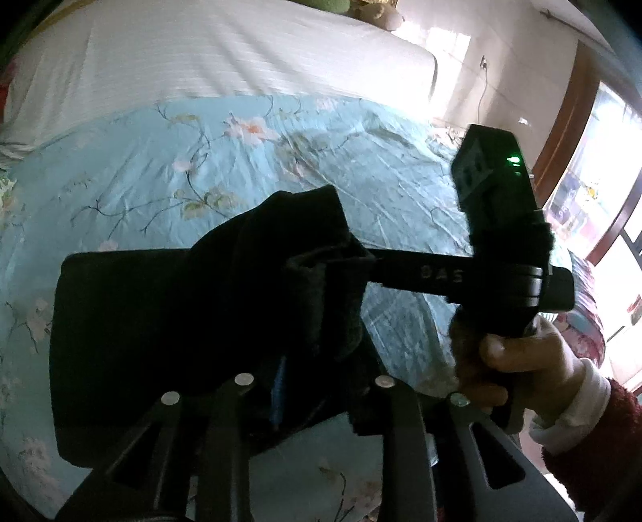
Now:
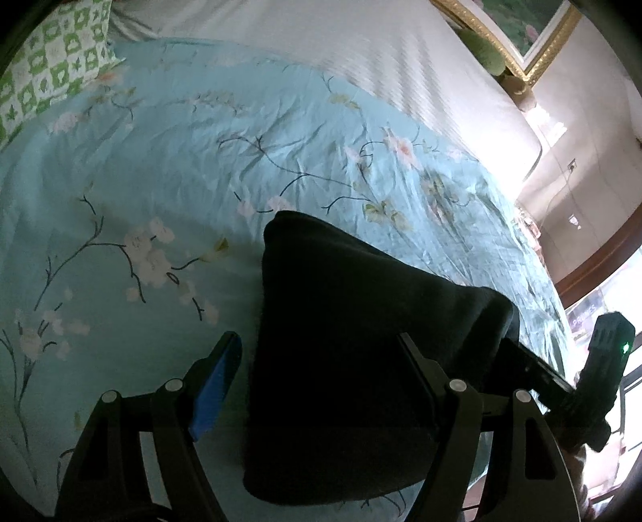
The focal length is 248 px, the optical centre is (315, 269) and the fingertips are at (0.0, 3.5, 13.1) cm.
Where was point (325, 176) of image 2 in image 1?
[148, 201]
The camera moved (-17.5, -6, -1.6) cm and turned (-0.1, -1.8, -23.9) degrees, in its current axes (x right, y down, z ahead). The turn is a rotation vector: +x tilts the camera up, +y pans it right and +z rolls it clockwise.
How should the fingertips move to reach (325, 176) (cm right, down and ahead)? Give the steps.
Same point in image 1: (148, 201)
Lens distortion: too large to triangulate
Estimated depth ≈ 29.4 cm
Right of the camera ≈ 1.2 cm
Down from the camera ≈ -11.6 cm
From the fingertips = (right, down, depth) - fingertips = (1.2, -11.6, 29.4) - (0.0, 3.5, 13.1) = (1.2, -15.1, 16.3) cm
Is that point where the fingertips would close? no
